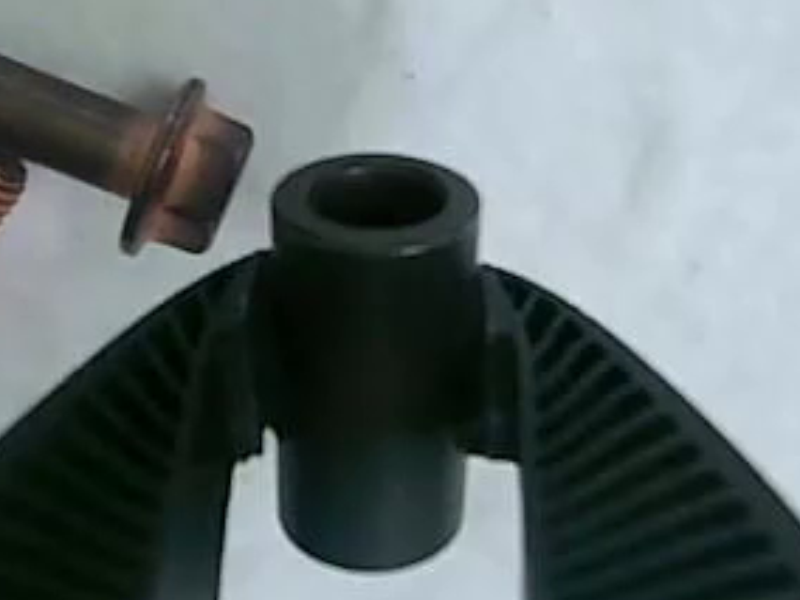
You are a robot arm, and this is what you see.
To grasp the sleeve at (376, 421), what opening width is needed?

Around 2 cm

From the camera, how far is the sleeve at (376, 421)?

Around 12 cm

